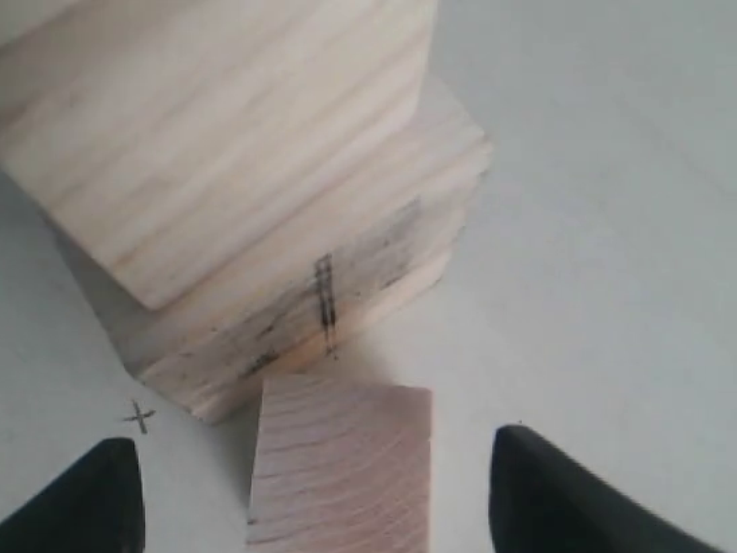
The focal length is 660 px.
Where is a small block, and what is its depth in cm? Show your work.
Position in the image: (340, 471)
Edges: (256, 461), (429, 481)
Span in pixels = √((429 - 256)² + (481 - 461)²) = 174 px
True span ≈ 3.8 cm
Distance from the camera = focal length · true span / span in pixels = 660 · 3.8 / 174 = 14.4 cm
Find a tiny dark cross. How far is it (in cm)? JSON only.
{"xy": [140, 416], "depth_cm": 18.9}
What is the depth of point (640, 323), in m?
0.190
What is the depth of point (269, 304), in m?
0.124
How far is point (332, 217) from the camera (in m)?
0.120
